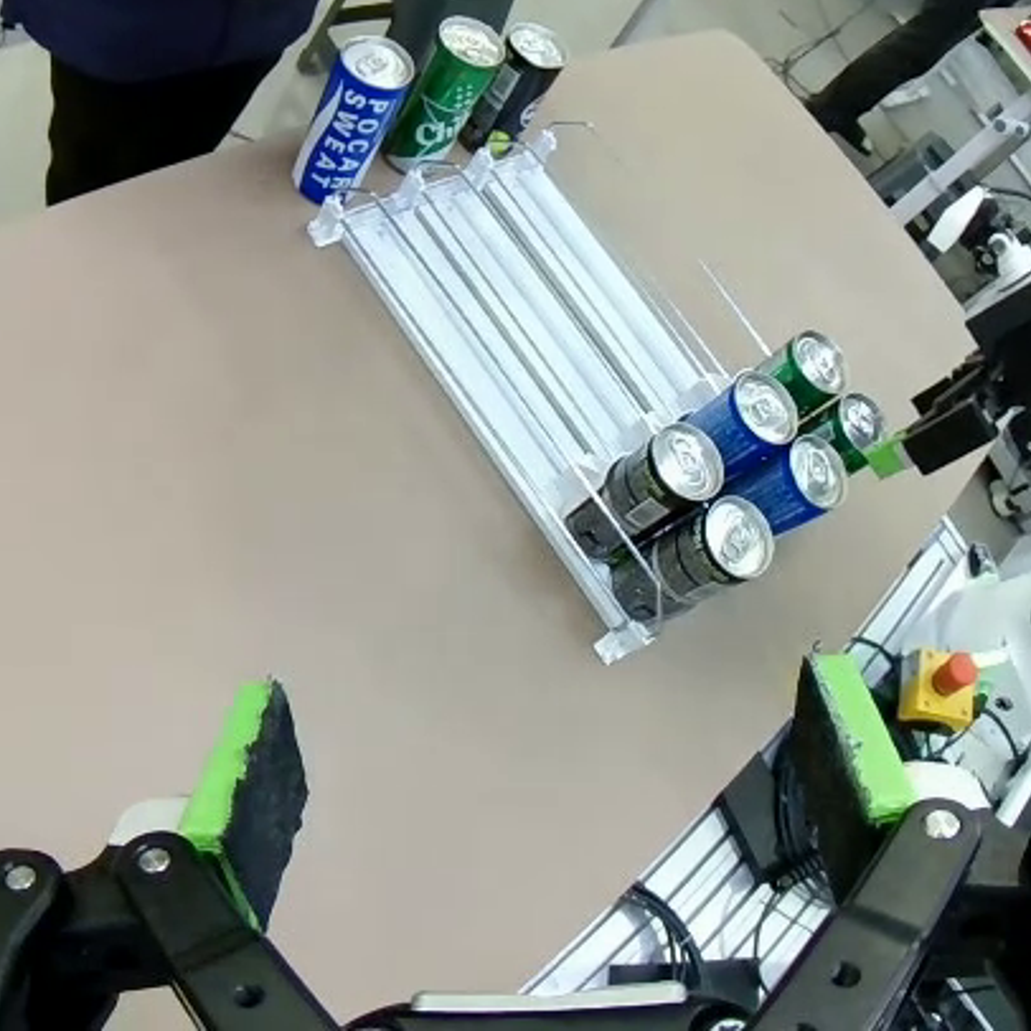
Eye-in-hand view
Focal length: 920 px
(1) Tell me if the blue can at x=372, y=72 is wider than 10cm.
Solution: no
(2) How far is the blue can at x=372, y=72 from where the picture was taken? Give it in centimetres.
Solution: 57.8
